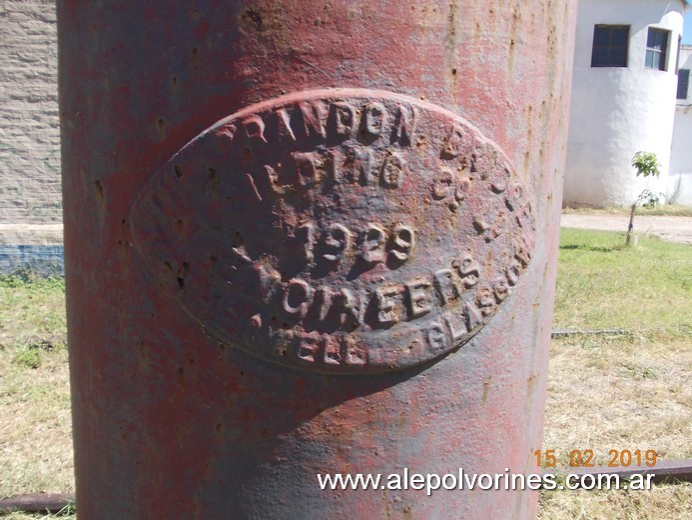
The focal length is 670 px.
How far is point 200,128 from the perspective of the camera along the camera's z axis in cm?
118

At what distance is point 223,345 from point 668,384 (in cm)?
364

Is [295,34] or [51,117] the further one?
[51,117]

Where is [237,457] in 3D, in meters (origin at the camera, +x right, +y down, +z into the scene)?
(-0.20, 0.37, 1.25)

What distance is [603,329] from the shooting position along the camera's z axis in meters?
5.07

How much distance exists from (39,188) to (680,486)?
220 inches

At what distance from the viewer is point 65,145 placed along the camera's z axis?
1.40m

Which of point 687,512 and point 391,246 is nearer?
point 391,246

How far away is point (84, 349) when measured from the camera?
140 cm

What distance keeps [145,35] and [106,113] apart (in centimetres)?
17

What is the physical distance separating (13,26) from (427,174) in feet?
19.6

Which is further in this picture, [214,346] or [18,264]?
[18,264]

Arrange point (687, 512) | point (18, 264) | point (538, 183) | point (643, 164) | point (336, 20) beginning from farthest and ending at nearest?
point (643, 164) → point (18, 264) → point (687, 512) → point (538, 183) → point (336, 20)

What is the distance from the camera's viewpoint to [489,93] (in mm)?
1240

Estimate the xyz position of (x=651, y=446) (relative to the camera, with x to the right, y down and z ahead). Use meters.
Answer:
(1.48, 0.90, 3.26)

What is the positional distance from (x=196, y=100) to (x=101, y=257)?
0.37m

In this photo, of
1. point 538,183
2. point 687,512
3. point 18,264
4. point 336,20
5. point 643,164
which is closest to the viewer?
point 336,20

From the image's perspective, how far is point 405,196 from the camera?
1189 mm

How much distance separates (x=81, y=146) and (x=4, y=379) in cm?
302

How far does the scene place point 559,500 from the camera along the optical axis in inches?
107

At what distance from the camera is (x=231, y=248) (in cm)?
118

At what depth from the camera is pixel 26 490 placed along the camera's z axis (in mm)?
2727

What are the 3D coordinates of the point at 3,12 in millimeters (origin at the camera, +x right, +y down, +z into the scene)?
(-3007, -2170, 5906)
